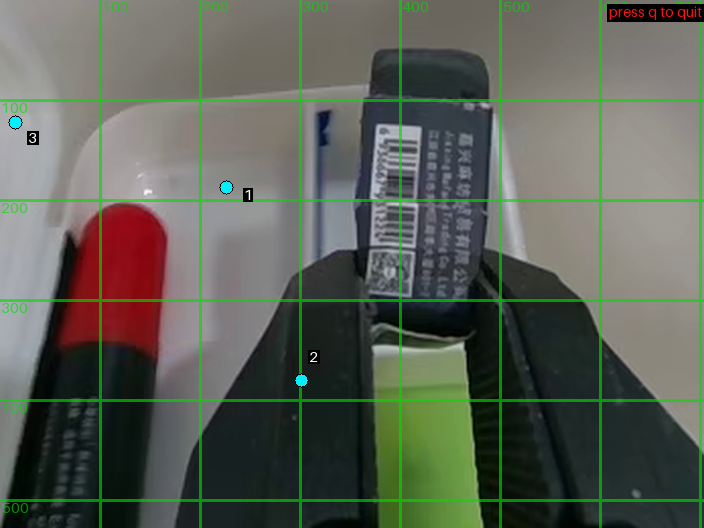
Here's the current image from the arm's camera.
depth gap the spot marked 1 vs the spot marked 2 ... 3.5 in
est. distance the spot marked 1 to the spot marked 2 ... 3.7 in
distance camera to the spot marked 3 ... 5.8 in
